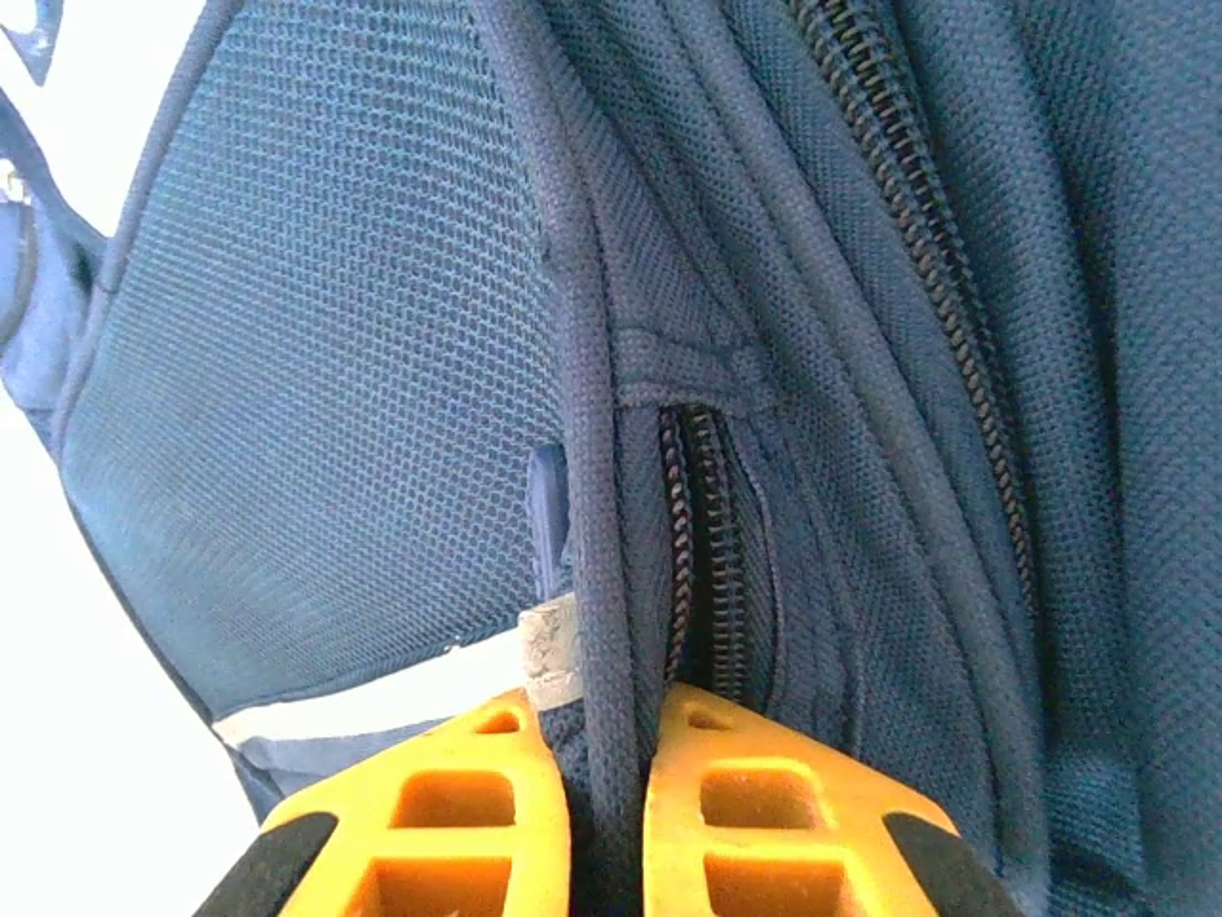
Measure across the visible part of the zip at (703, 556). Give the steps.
Actual size ~ 3.3 cm
Opposite edges: (700, 407), (707, 686)
Apparent size = sqrt((707 - 700)**2 + (686 - 407)**2) = 279 px
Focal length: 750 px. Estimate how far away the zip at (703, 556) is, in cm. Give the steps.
Depth = focal length * actual size / apparent size = 750 * 3.3 / 279 = 8.9 cm
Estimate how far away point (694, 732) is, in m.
0.077
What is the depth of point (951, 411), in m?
0.092
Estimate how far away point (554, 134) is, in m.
0.073
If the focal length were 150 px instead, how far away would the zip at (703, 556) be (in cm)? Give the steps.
Depth = focal length * actual size / apparent size = 150 * 3.3 / 279 = 1.8 cm
